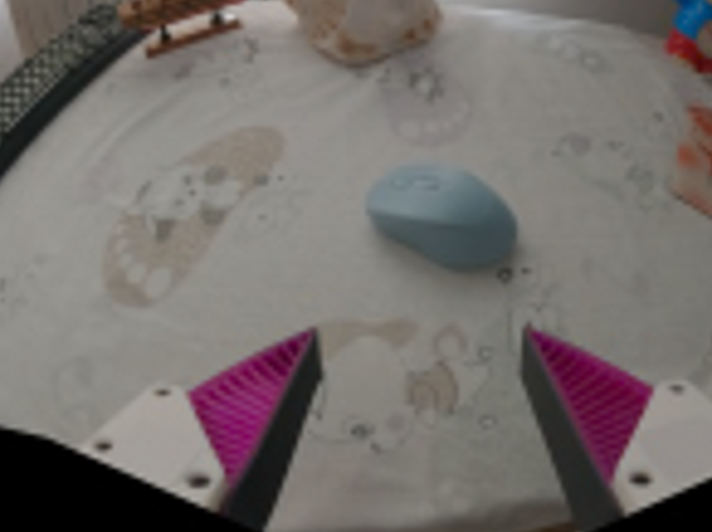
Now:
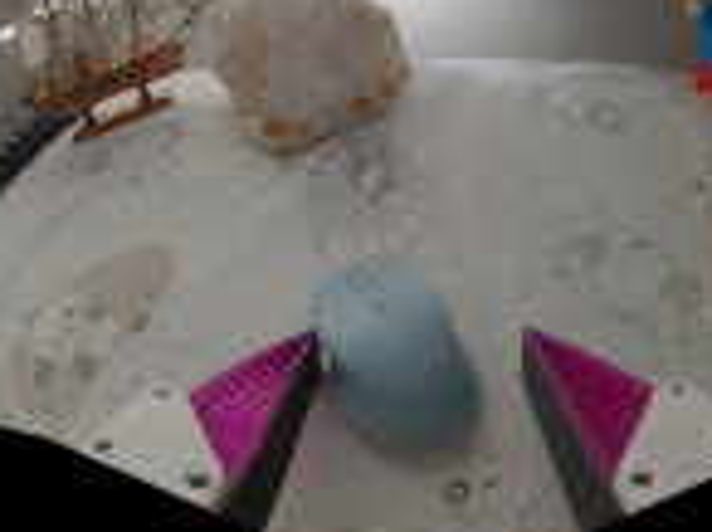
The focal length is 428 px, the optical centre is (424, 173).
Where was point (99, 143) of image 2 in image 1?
[178, 56]
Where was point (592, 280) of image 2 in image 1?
[580, 162]
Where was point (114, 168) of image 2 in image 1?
[202, 74]
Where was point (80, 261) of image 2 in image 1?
[189, 141]
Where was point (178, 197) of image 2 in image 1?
[272, 94]
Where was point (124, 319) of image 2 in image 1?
[245, 178]
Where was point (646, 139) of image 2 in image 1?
[621, 80]
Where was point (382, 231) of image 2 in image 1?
[438, 121]
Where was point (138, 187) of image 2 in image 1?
[232, 87]
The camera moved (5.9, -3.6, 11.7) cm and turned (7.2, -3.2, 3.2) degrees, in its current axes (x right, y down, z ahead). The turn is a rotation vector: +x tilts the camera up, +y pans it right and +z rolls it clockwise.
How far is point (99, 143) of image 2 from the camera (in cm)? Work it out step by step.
Same point in image 1: (178, 56)
Lens distortion: too large to triangulate
Depth by eye: about 33.5 cm
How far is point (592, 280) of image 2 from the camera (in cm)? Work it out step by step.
Same point in image 1: (580, 162)
Lens distortion: too large to triangulate
Depth by eye: about 23.2 cm
